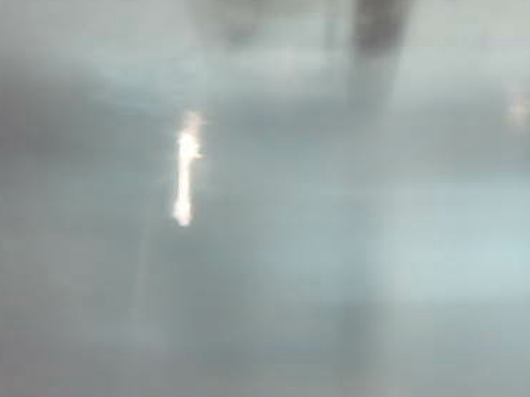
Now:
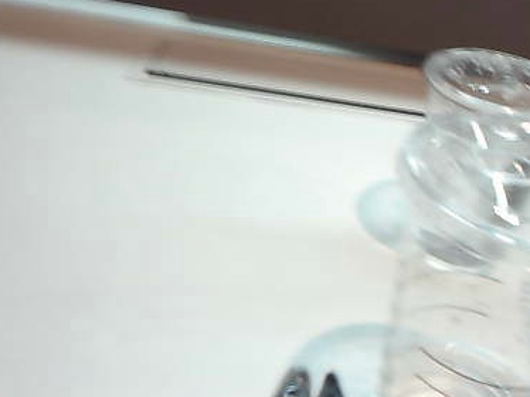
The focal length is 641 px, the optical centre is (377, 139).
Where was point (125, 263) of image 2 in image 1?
out of view
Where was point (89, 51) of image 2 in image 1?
out of view
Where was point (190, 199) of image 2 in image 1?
out of view
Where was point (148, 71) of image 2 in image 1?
out of view
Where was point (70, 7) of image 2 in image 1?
out of view
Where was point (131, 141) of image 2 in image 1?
out of view
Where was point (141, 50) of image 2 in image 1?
out of view
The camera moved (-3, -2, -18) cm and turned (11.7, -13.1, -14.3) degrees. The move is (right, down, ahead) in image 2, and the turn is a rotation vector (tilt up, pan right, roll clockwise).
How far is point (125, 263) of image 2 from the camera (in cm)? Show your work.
In image 1: out of view, so can't triangulate
Estimated depth ≈ 36.0 cm
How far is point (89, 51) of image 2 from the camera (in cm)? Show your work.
In image 1: out of view, so can't triangulate
Estimated depth ≈ 60.5 cm
